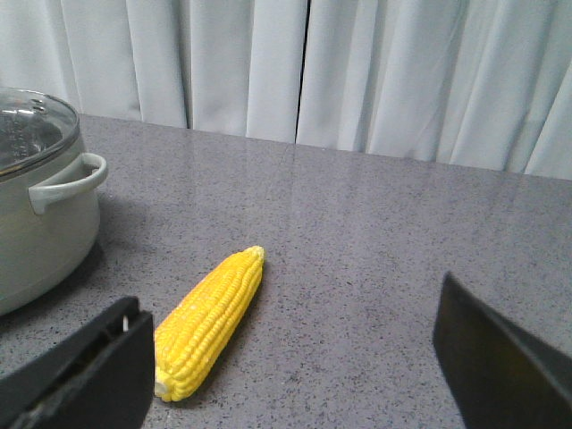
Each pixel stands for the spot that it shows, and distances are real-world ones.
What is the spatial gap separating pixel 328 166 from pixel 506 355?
630 millimetres

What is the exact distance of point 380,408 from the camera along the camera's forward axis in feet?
1.106

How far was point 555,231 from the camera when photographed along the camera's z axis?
58.5cm

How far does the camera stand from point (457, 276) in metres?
0.485

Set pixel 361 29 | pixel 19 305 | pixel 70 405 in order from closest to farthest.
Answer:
pixel 70 405 < pixel 19 305 < pixel 361 29

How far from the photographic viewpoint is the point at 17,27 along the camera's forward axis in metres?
0.771

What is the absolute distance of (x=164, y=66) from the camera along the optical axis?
29.53 inches

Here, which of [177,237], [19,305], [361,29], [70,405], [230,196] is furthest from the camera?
[361,29]

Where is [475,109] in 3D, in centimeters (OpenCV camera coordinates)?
(30.0, -14.8, 69.4)

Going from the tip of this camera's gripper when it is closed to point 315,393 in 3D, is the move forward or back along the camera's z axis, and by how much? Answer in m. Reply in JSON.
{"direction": "forward", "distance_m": 0.227}

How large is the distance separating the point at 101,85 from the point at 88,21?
0.108m

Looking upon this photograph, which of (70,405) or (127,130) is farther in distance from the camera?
(127,130)

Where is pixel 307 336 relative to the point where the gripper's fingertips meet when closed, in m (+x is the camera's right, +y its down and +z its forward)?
(0.019, 0.086, 0.277)

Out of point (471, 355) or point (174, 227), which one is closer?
point (471, 355)

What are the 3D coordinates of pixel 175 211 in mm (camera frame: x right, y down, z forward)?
(-136, 9, 556)

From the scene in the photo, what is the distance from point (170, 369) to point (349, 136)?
0.539m

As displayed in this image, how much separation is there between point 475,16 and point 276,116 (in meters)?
0.335

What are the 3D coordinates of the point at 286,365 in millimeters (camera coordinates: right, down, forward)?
(3, 133, 366)

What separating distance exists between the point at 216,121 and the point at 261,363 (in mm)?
523

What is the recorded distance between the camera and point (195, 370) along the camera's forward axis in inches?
12.39

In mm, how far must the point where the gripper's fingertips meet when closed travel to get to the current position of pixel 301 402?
250

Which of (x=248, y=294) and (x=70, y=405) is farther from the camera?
(x=248, y=294)

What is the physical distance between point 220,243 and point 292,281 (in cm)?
10.2

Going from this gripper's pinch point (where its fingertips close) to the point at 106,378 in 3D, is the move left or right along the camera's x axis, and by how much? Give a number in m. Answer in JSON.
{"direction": "left", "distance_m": 0.039}

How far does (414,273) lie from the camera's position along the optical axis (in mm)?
483

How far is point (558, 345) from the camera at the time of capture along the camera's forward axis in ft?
1.337

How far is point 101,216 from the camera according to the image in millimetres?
533
